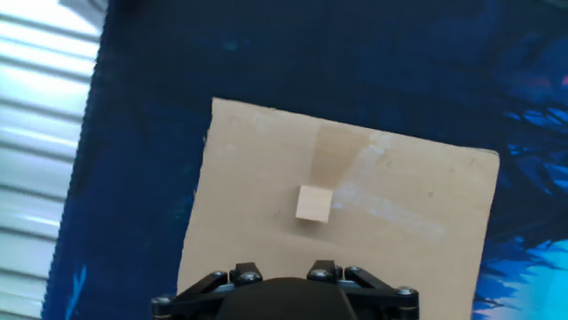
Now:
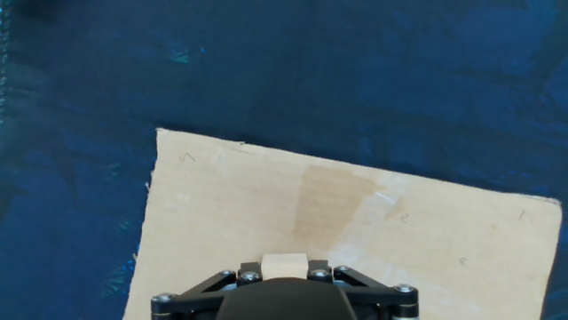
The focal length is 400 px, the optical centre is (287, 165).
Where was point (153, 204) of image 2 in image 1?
[208, 153]
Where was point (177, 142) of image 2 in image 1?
[226, 108]
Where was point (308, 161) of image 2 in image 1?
[321, 122]
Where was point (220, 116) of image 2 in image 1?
[258, 90]
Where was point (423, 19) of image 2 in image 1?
[402, 23]
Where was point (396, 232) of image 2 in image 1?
[383, 174]
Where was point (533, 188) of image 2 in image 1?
[479, 143]
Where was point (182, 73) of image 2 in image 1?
[230, 58]
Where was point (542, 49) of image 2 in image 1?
[484, 45]
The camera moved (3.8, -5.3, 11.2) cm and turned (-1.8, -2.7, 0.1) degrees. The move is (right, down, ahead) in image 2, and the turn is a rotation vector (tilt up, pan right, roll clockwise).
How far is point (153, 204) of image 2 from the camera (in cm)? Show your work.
In image 1: (208, 153)
Lens distortion: small
Corrected for the turn = (208, 153) rotated by (1.8, 2.7, -0.1) degrees = (227, 141)
Shift in x = 227 - 153 = 74 px
Pixels from centre = 227 - 287 = -60 px
Depth = (focal length · move right - pixels from centre · move ahead) / shift = (400 · 3.8 - (-60) · 11.2) / 74 = (1520 - (-672)) / 74 = 2192 / 74 = 29.6 cm
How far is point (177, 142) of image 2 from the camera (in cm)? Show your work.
In image 1: (226, 108)
Lens distortion: small
Corrected for the turn = (226, 108) rotated by (1.8, 2.7, -0.1) degrees = (245, 96)
Shift in x = 245 - 177 = 68 px
Pixels from centre = 245 - 287 = -42 px
Depth = (focal length · move right - pixels from centre · move ahead) / shift = (400 · 3.8 - (-42) · 11.2) / 68 = (1520 - (-470.4)) / 68 = 1990.4 / 68 = 29.3 cm
